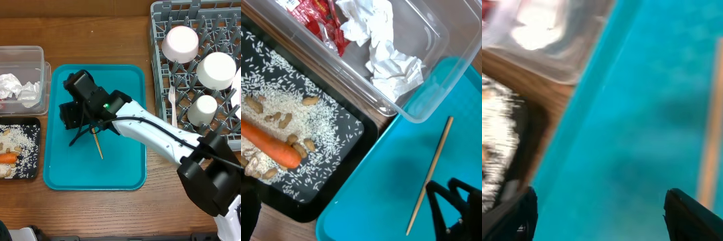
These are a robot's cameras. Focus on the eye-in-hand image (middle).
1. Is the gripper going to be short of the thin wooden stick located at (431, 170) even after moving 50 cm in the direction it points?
nope
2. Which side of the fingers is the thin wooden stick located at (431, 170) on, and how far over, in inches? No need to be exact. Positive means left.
-5
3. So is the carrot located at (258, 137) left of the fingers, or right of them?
left
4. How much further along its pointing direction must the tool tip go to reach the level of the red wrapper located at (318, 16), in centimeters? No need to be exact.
27
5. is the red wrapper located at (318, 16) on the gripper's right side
nope
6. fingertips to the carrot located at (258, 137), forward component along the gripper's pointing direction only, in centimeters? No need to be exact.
19
